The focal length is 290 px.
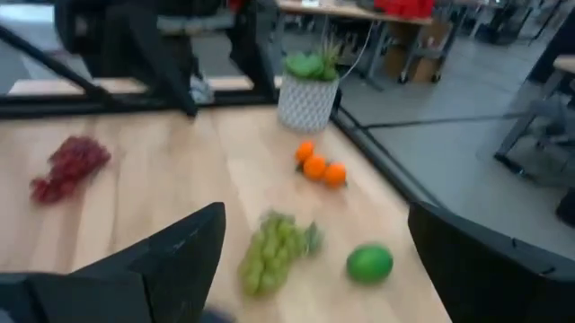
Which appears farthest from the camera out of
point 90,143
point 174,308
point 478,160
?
point 478,160

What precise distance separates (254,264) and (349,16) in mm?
3070

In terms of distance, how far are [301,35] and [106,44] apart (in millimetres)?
4422

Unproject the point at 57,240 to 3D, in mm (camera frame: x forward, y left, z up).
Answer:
(391, 313, -104)

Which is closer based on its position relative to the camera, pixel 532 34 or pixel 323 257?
pixel 323 257

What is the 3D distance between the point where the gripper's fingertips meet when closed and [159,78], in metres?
0.153

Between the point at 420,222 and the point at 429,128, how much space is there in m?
2.952

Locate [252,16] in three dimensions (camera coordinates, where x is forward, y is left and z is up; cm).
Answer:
(26.3, 3.3, 13.3)

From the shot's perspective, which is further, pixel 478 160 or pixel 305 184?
pixel 478 160

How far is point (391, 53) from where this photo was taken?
361.4 cm

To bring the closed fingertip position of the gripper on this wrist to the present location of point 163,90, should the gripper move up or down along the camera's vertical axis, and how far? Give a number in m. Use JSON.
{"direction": "up", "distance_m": 0.070}

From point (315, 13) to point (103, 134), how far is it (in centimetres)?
236.2

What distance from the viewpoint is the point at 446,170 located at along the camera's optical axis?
2.226 m

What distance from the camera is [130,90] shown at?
0.708 meters

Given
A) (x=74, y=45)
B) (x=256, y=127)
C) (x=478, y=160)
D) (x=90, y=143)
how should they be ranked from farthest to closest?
(x=478, y=160)
(x=256, y=127)
(x=90, y=143)
(x=74, y=45)

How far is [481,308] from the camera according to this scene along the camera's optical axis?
72 mm

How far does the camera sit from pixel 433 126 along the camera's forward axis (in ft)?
9.119

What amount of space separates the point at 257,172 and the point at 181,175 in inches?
5.43

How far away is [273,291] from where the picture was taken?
0.381m

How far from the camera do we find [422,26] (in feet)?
10.320

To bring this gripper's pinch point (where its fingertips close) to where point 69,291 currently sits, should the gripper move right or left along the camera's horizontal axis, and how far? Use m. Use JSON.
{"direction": "left", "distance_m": 0.042}

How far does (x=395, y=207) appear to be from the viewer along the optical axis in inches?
21.34

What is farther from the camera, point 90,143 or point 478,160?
point 478,160

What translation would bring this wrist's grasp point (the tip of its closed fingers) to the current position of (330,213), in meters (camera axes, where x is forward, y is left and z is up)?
(0.396, -0.061, -0.069)

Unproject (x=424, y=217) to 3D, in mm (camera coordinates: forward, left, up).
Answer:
(95, -45, -18)

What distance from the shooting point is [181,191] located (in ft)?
1.617

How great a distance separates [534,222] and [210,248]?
97.72 inches
